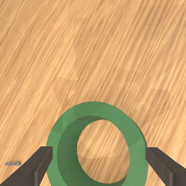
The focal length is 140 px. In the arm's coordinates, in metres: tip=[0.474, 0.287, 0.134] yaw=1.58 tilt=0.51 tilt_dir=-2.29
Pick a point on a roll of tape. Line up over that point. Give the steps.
Roll of tape: pixel (69, 136)
Where the gripper would land: (115, 146)
Offset right in the image: about -0.050 m
Offset up in the image: about 0.011 m
Image right, in the arm's axes = (cos(yaw), sin(yaw)) = (cos(1.58), sin(1.58)) = (-0.009, 1.000)
Image up, in the arm's axes = (-sin(yaw), cos(yaw)) = (-1.000, -0.009)
Move = offset right * image right + offset up * image up = -0.050 * (-0.009, 1.000) + 0.011 * (-1.000, -0.009) = (-0.011, -0.050) m
Goal = tip + move = (0.474, 0.287) + (-0.011, -0.050) = (0.463, 0.237) m
Distance to move = sqrt((-0.011)^2 + (-0.050)^2) = 0.051 m
Lined up before the move (within 0.02 m)? 0.051 >= 0.02, so no
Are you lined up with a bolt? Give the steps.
Bolt: pixel (13, 163)
Where the gripper would land: (115, 146)
Offset right in the image: about -0.159 m
Offset up in the image: about -0.032 m
Image right, in the arm's axes = (cos(yaw), sin(yaw)) = (cos(1.58), sin(1.58)) = (-0.009, 1.000)
Image up, in the arm's axes = (-sin(yaw), cos(yaw)) = (-1.000, -0.009)
Move = offset right * image right + offset up * image up = -0.159 * (-0.009, 1.000) + (-0.032) * (-1.000, -0.009) = (0.033, -0.159) m
Goal = tip + move = (0.474, 0.287) + (0.033, -0.159) = (0.507, 0.128) m
Distance to move = sqrt(0.033^2 + (-0.159)^2) = 0.162 m
Lined up (within 0.02 m)? 0.162 >= 0.02, so no
